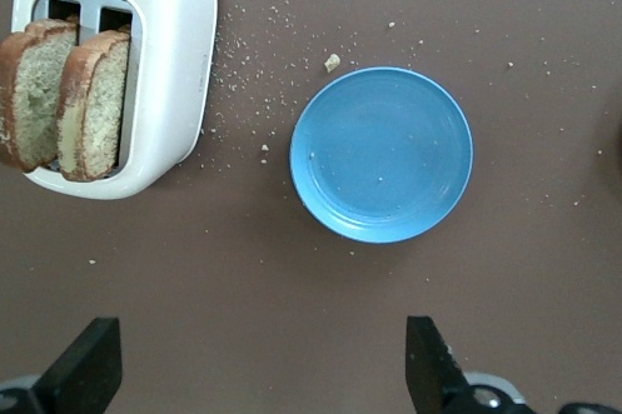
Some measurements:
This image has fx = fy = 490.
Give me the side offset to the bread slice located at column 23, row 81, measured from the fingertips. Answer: Should be 0.174 m to the left.
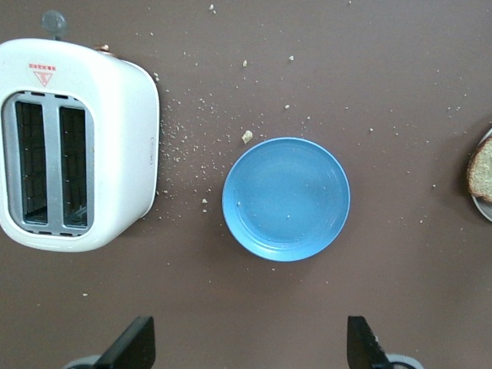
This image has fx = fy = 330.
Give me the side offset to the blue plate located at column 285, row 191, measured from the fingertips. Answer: Should be 0.030 m to the right.
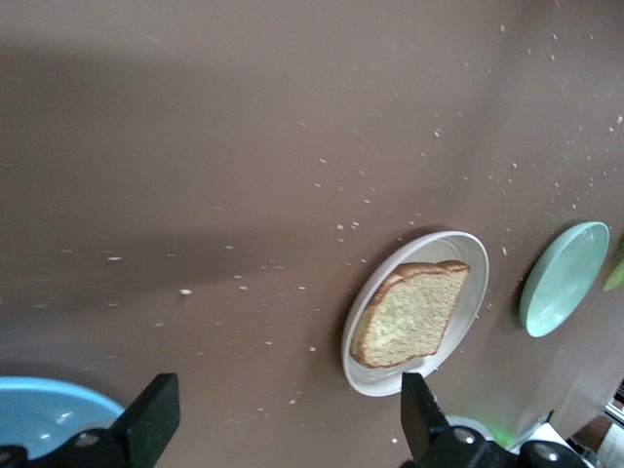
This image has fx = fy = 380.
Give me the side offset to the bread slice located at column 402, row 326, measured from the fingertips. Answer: Should be 0.098 m to the right.
